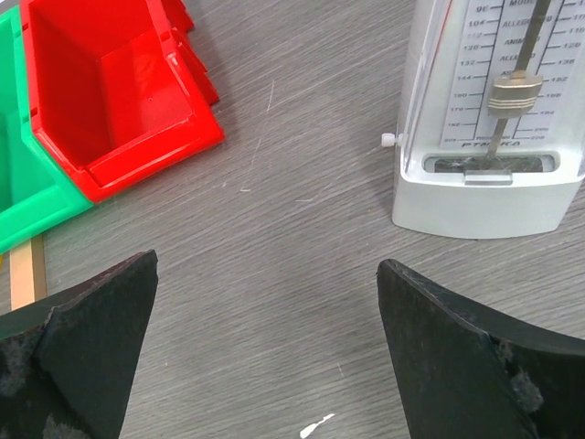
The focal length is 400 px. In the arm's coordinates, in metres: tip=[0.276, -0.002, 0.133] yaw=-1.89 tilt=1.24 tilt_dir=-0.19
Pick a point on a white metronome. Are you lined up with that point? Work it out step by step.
White metronome: pixel (516, 64)
Where the gripper would land, going straight down: (334, 303)
Gap right in the image ≈ 0.092 m
Gap up in the image ≈ 0.059 m
Image right, in the arm's axes = (cos(yaw), sin(yaw)) = (cos(-1.89), sin(-1.89)) = (-0.314, -0.949)
Image up, in the arm's axes = (-sin(yaw), cos(yaw)) = (0.949, -0.314)
Move = gap right · image right + gap up · image up = 0.092 · (-0.314, -0.949) + 0.059 · (0.949, -0.314) = (0.027, -0.106) m
Goal = tip + move = (0.276, -0.002) + (0.027, -0.106) = (0.303, -0.108) m
Distance to move = √(0.027² + (-0.106)²) = 0.109 m
Lined up (within 0.02 m)? 0.109 ≥ 0.02, so no
